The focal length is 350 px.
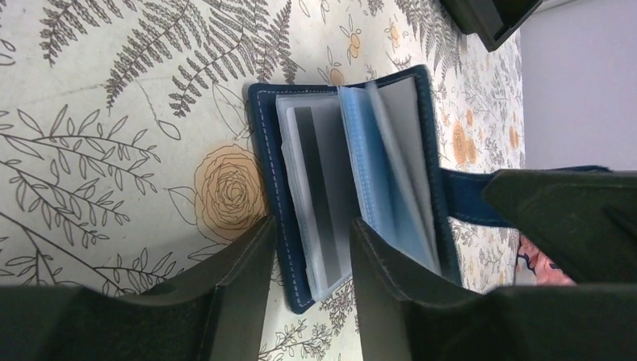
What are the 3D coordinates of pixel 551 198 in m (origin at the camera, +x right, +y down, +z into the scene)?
(0.077, 0.006, 0.113)

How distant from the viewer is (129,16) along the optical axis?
113mm

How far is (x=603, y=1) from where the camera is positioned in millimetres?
701

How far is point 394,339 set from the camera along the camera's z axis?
65 mm

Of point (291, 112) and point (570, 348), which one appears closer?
point (570, 348)

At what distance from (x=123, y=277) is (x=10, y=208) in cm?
3.4

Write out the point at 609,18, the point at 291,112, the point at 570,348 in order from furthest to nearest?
1. the point at 609,18
2. the point at 291,112
3. the point at 570,348

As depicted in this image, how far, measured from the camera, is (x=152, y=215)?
11.4cm

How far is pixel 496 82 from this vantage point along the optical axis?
20.62 inches

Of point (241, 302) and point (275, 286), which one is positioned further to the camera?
point (275, 286)

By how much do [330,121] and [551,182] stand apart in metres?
0.093

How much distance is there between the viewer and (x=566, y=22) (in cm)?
73.2

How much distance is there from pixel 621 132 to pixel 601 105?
65mm

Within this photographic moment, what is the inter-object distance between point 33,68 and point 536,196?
0.155 meters

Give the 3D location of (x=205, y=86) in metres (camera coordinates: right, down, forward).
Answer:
(-0.044, -0.036, 0.133)

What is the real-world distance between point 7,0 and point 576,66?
2.865 ft

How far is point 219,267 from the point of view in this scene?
0.295 ft

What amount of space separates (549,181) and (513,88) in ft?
2.002

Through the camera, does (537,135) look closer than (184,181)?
No

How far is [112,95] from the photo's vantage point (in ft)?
0.351

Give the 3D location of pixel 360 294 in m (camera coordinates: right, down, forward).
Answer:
(0.013, 0.037, 0.112)

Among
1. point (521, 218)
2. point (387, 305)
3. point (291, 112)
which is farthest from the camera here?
point (291, 112)

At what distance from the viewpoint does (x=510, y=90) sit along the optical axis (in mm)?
601
